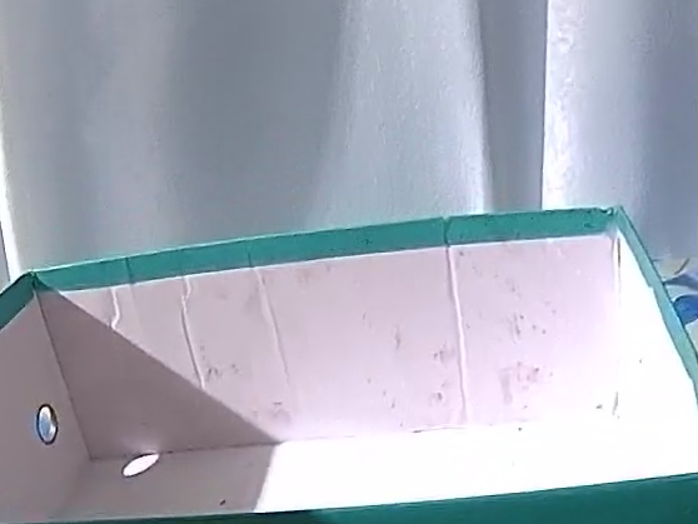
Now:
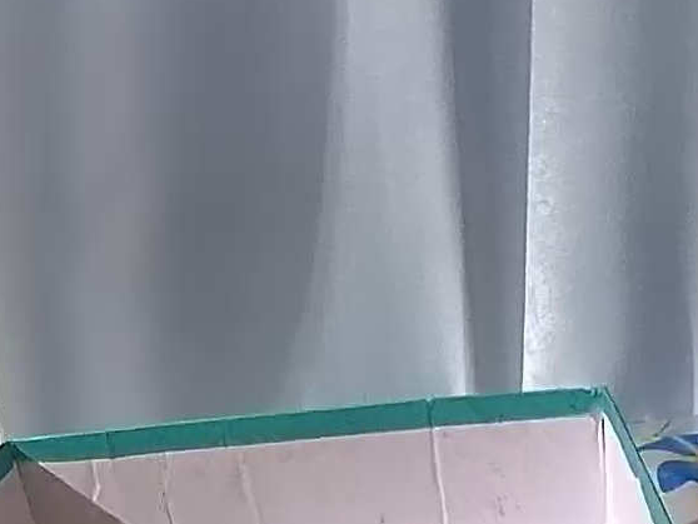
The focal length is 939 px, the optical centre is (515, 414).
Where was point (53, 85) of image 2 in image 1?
out of view
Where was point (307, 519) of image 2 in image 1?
[324, 339]
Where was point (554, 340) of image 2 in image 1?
[574, 176]
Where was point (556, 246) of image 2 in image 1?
[575, 84]
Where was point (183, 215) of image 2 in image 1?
[203, 54]
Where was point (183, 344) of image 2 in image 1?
[203, 181]
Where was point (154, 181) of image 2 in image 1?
[175, 22]
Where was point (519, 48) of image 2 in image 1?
out of view
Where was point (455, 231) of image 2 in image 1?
[475, 67]
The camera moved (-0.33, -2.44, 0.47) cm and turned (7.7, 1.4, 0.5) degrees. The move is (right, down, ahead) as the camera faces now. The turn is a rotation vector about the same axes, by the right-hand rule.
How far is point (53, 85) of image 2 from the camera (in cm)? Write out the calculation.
Same point in image 1: out of view, so can't triangulate
Depth ≈ 44.3 cm
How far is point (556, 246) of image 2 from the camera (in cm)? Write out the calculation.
Same point in image 1: (575, 84)
Lens distortion: too large to triangulate
Depth ≈ 56.1 cm
